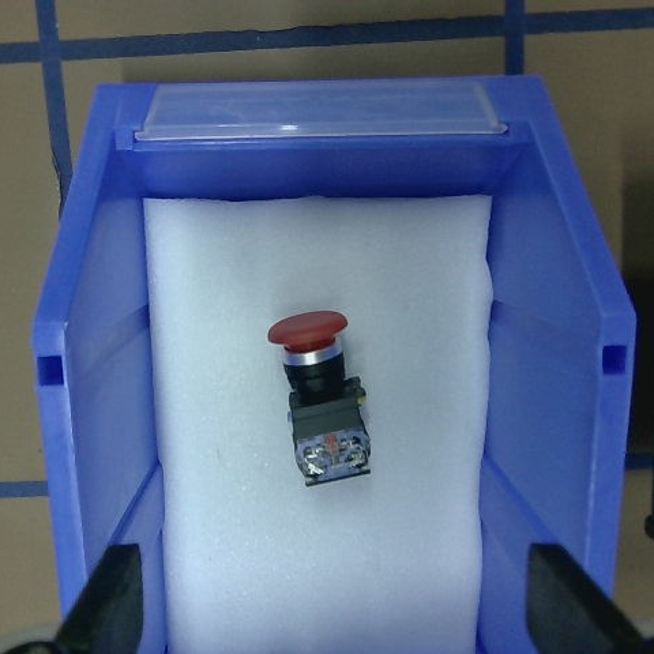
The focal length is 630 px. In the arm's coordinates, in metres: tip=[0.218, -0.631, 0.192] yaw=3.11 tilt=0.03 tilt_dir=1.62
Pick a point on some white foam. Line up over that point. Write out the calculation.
White foam: pixel (361, 564)
Spot straight below the gripper: (319, 410)
Gap right in the picture ~ 0.023 m
Gap up in the picture ~ -0.095 m
Picture right, in the arm's axes = (cos(yaw), sin(yaw)) = (cos(3.11), sin(3.11)) = (-1.000, 0.032)
Picture up, in the arm's axes = (-sin(yaw), cos(yaw)) = (-0.032, -1.000)
Move = gap right * picture right + gap up * picture up = 0.023 * (-1.000, 0.032) + (-0.095) * (-0.032, -1.000) = (-0.020, 0.096) m
New position = tip + move = (0.218, -0.631) + (-0.020, 0.096) = (0.198, -0.535) m
Distance to move = sqrt((-0.020)**2 + 0.096**2) = 0.098 m
Lined up already (within 0.02 m)? 0.098 >= 0.02, so no
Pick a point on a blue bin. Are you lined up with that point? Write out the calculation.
Blue bin: pixel (473, 135)
Spot straight below the gripper: (319, 410)
Gap right in the picture ~ 0.067 m
Gap up in the picture ~ 0.122 m
Picture right, in the arm's axes = (cos(yaw), sin(yaw)) = (cos(3.11), sin(3.11)) = (-1.000, 0.032)
Picture up, in the arm's axes = (-sin(yaw), cos(yaw)) = (-0.032, -1.000)
Move = gap right * picture right + gap up * picture up = 0.067 * (-1.000, 0.032) + 0.122 * (-0.032, -1.000) = (-0.071, -0.120) m
New position = tip + move = (0.218, -0.631) + (-0.071, -0.120) = (0.147, -0.751) m
Distance to move = sqrt((-0.071)**2 + (-0.120)**2) = 0.139 m
Lined up (within 0.02 m)? 0.139 >= 0.02, so no
